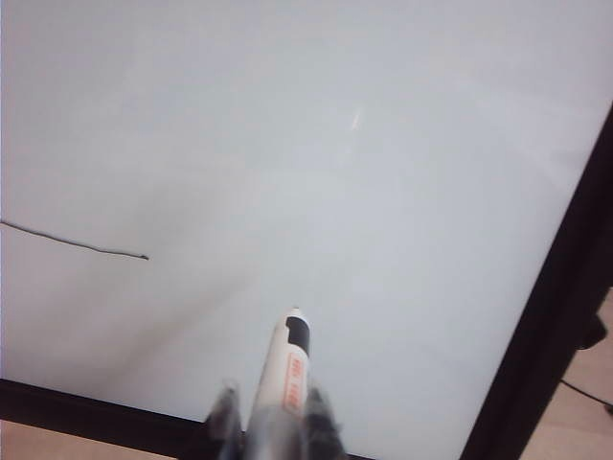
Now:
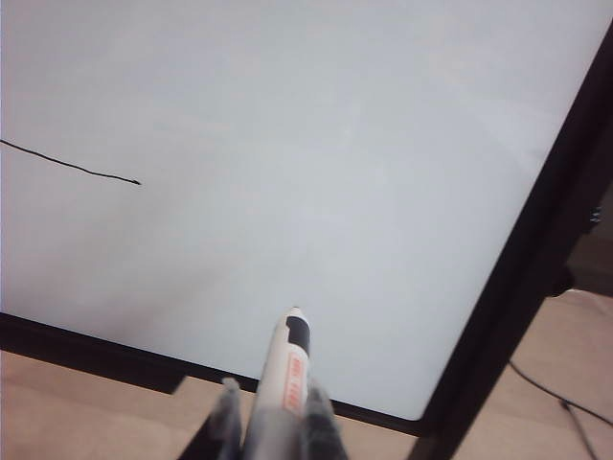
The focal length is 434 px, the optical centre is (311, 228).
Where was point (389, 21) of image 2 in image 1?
[383, 85]
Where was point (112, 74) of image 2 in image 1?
[109, 156]
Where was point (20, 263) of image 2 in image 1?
[38, 338]
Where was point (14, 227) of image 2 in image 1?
[29, 305]
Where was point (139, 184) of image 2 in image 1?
[147, 259]
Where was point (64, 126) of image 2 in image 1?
[68, 208]
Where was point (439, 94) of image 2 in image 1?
[443, 153]
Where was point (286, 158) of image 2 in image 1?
[290, 225]
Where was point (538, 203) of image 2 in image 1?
[561, 256]
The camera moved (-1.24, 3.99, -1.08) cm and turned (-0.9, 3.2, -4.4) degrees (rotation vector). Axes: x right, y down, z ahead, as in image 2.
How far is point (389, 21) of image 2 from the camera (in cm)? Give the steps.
Same point in image 1: (383, 85)
Lens distortion: small
With the camera's turn undone = (383, 85) rotated by (0.9, -3.2, 4.4) degrees = (370, 84)
Shift in y = 84 - 21 = 63 px
Pixels from centre = 84 - 228 = -144 px
Depth = (focal length · move down - pixels from centre · move ahead) / shift = (434 · 3.99 - (-144) · (-1.08)) / 63 = (1731.66 - 155.52) / 63 = 1576.14 / 63 = 25.0 cm
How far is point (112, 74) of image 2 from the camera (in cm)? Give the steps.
Same point in image 1: (109, 156)
Lens distortion: small
With the camera's turn undone = (109, 156) rotated by (0.9, -3.2, 4.4) degrees = (85, 130)
Shift in y = 130 - 74 = 56 px
Pixels from centre = 130 - 228 = -98 px
Depth = (focal length · move down - pixels from centre · move ahead) / shift = (434 · 3.99 - (-98) · (-1.08)) / 56 = (1731.66 - 105.84) / 56 = 1625.82 / 56 = 29.0 cm
